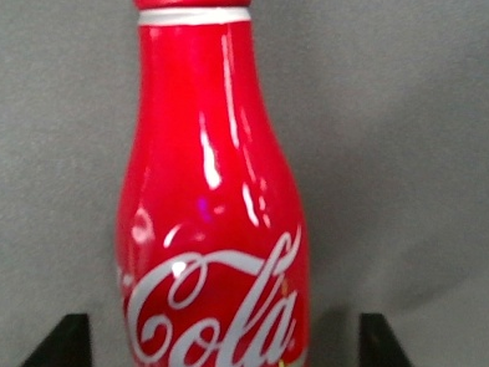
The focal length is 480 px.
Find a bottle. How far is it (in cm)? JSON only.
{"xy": [212, 230], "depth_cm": 10.5}
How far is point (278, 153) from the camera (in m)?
0.118
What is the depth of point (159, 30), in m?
0.106
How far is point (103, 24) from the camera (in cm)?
14.0
